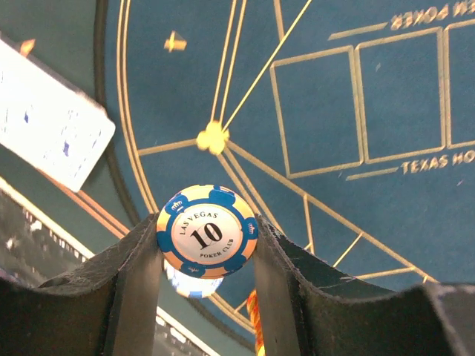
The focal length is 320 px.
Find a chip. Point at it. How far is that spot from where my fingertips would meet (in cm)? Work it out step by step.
Where the fingertips would meet: at (206, 239), depth ~ 14.8 cm
Chip: at (205, 222), depth ~ 12.5 cm
Ahead = object depth - fingertip depth = 12.5 - 14.8 = -2.3 cm
Right of the fingertips ~ 0.0 cm
Down from the fingertips ~ -1.1 cm
Total distance = sqrt(ahead**2 + right**2 + down**2) = sqrt((-2.3)**2 + 0.0**2 + (-1.1)**2) = 2.5 cm
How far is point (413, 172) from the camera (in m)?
0.26
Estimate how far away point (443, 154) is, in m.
0.25
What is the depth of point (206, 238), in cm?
12.5
